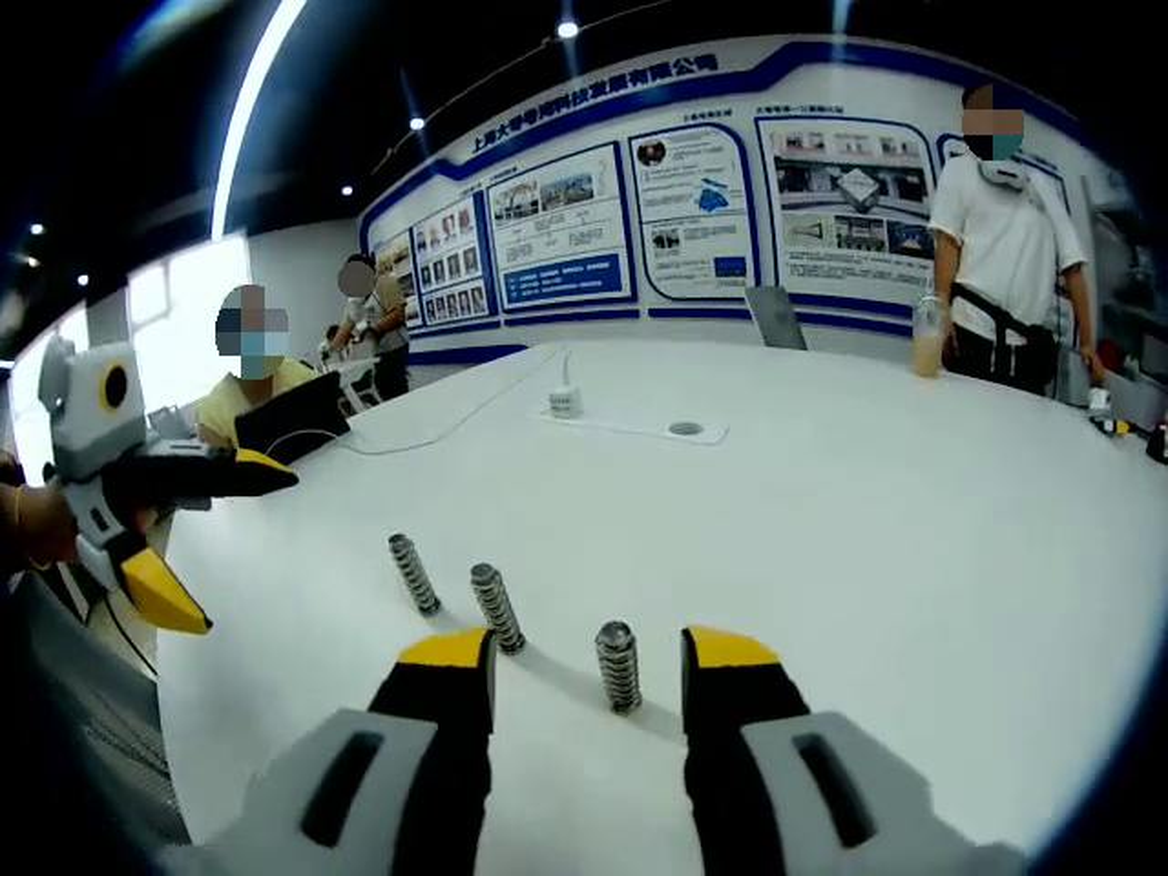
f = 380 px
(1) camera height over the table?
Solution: approx. 6.8 in
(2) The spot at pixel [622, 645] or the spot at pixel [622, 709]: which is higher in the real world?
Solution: the spot at pixel [622, 645]
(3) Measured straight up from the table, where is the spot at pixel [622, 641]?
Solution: approx. 2.1 in
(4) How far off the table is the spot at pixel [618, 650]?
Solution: approx. 2.0 in
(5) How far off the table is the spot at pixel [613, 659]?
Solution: approx. 1.8 in
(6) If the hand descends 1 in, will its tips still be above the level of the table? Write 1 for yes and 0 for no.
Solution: 1
